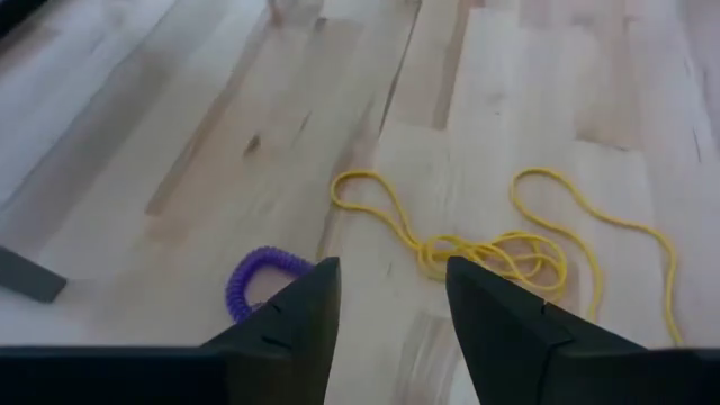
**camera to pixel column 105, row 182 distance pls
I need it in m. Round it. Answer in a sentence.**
The distance between the camera and pixel column 105, row 182 comes out to 0.24 metres.

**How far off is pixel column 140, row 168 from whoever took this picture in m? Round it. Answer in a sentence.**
The estimated depth of pixel column 140, row 168 from the camera is 0.25 metres.

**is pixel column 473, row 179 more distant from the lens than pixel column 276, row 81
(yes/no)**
no

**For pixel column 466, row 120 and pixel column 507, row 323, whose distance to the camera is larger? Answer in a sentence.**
Of the two, pixel column 466, row 120 and pixel column 507, row 323, the farther is pixel column 466, row 120.

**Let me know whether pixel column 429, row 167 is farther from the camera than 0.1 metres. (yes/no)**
yes

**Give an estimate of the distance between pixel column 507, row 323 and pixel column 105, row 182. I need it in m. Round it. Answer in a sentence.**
Pixel column 507, row 323 and pixel column 105, row 182 are 0.27 metres apart.

